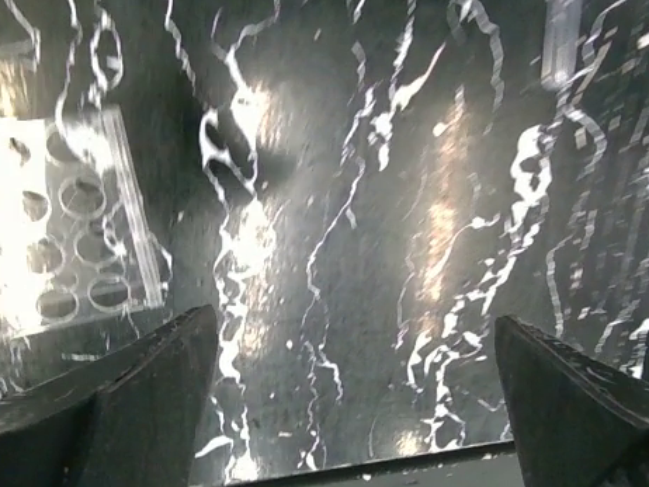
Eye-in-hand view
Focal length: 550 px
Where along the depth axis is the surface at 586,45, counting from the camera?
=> About 28.2 cm from the camera.
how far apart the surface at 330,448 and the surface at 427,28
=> My estimate is 22.9 cm.
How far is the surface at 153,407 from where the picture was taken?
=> 10.1 cm, roughly.
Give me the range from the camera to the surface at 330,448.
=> About 30.9 cm from the camera.
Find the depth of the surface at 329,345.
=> The depth is 28.9 cm.
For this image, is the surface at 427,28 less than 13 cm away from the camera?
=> no
